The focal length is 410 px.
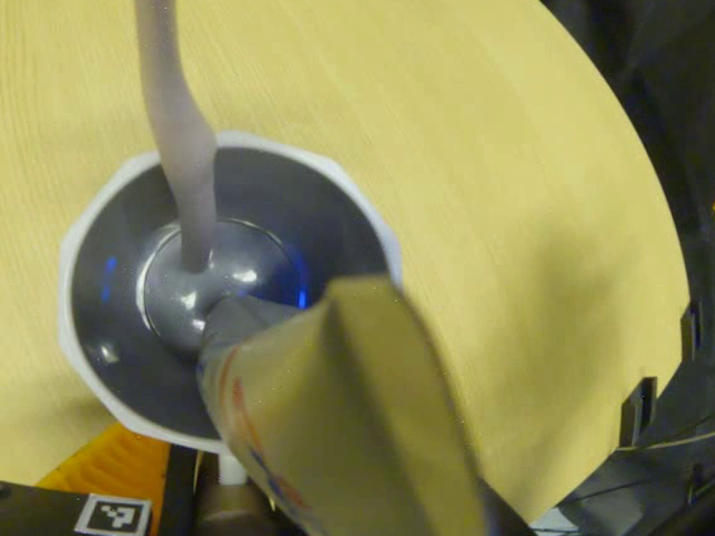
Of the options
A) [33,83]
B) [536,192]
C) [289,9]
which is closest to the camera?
[33,83]

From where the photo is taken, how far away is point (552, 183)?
0.287m

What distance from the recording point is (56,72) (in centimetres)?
14.6

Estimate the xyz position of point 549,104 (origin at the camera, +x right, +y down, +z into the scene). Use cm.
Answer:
(18.7, -15.1, 30.6)

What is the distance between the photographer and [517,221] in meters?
0.262

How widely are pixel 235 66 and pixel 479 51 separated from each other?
210mm

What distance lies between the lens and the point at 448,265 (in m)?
0.232

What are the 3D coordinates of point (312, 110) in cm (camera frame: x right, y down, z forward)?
(-2.1, -9.9, 20.7)

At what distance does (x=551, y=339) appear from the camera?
0.270 meters

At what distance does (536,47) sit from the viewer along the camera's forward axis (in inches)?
12.66

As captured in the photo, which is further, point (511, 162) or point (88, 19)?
point (511, 162)

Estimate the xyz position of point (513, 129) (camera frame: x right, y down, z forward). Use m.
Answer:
(0.128, -0.110, 0.276)

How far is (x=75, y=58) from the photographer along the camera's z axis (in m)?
0.150

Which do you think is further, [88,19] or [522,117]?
[522,117]

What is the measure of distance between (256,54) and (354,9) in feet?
0.322

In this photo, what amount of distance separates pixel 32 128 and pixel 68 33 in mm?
78

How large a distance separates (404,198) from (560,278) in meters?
0.152

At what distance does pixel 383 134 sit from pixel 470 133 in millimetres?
72

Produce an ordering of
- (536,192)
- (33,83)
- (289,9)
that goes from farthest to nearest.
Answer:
1. (536,192)
2. (289,9)
3. (33,83)

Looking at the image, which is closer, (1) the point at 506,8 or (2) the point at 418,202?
(2) the point at 418,202

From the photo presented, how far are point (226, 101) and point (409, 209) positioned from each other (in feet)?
0.401

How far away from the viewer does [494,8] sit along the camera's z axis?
30.8 centimetres

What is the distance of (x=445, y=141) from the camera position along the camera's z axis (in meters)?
0.244
